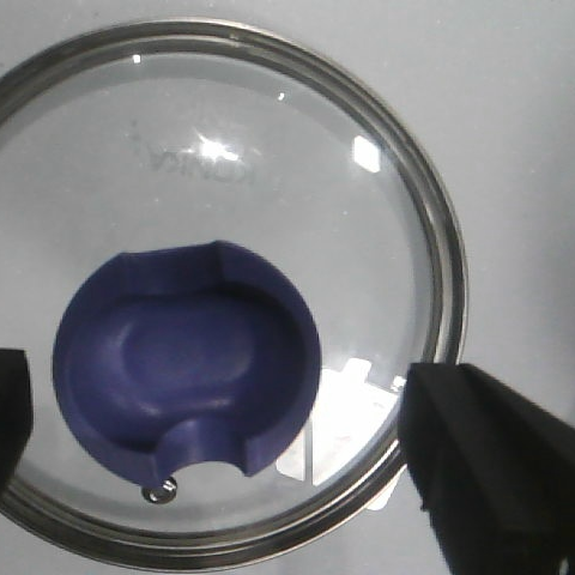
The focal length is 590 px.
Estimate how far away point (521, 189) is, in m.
0.191
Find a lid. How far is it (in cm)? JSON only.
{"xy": [147, 137], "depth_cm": 18.4}
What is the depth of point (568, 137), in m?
0.189
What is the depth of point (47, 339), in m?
0.192
